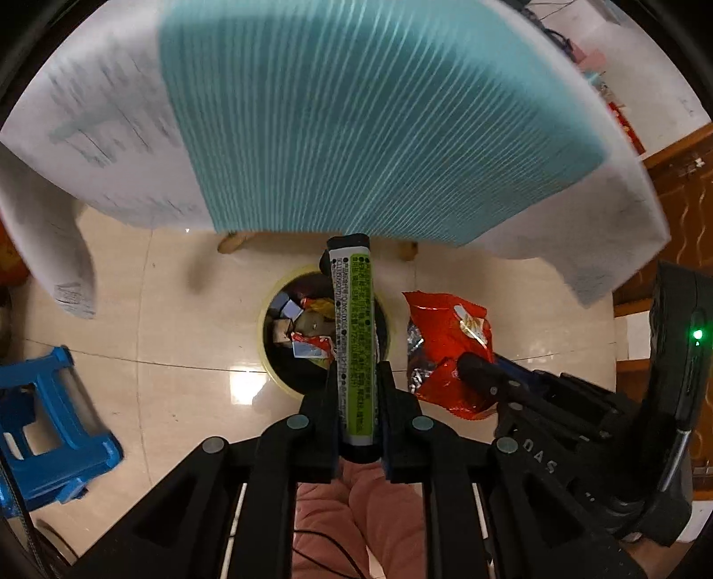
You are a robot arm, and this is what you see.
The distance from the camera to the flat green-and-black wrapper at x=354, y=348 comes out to 89 mm.
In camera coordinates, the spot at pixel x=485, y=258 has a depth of 864 mm.
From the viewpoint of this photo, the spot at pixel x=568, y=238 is 213 mm away.
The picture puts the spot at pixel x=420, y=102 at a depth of 99 mm.
